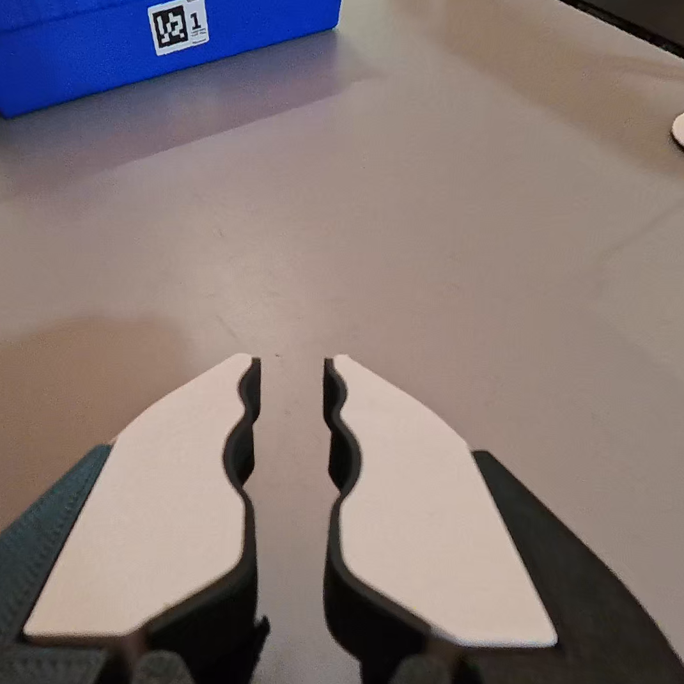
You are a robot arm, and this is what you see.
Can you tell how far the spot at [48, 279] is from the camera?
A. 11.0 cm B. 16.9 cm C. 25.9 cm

C

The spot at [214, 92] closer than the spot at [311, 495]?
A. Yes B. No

B

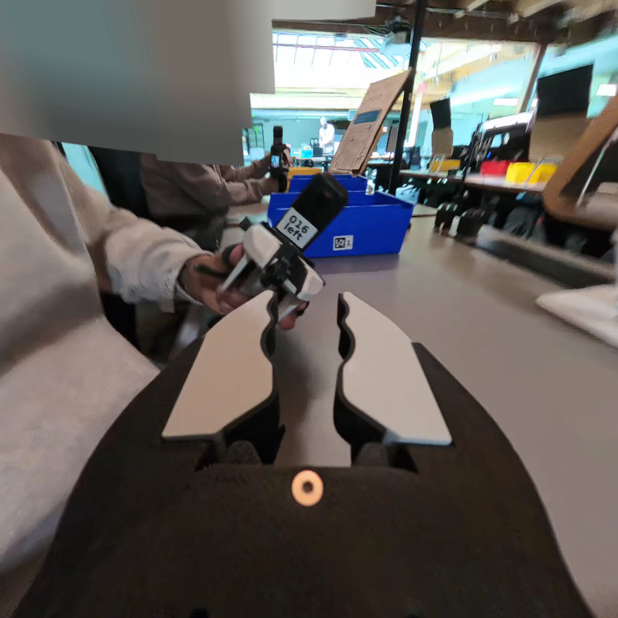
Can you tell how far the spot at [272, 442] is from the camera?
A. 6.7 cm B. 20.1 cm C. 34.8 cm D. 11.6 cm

B

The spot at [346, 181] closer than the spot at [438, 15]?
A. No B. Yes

B

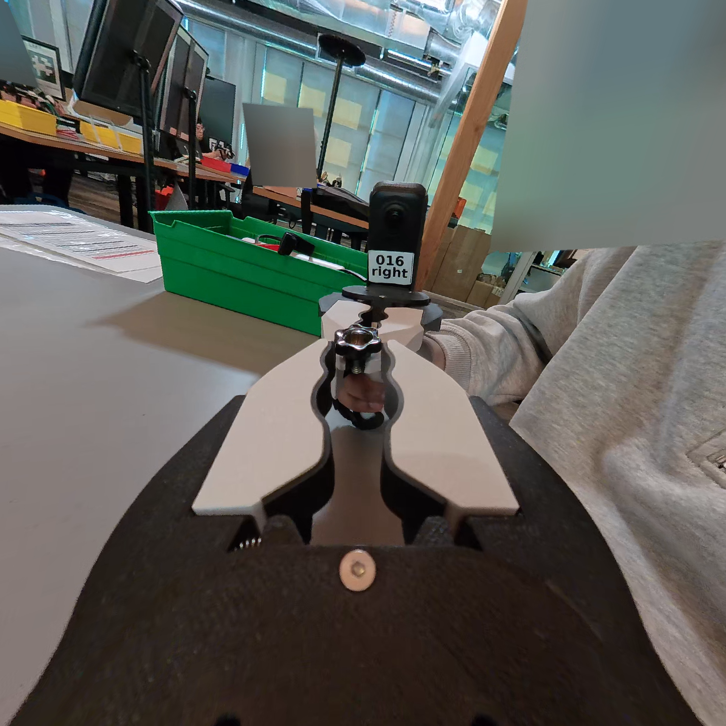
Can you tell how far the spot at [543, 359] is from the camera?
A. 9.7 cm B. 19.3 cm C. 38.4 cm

C

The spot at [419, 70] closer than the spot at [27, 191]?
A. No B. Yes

A

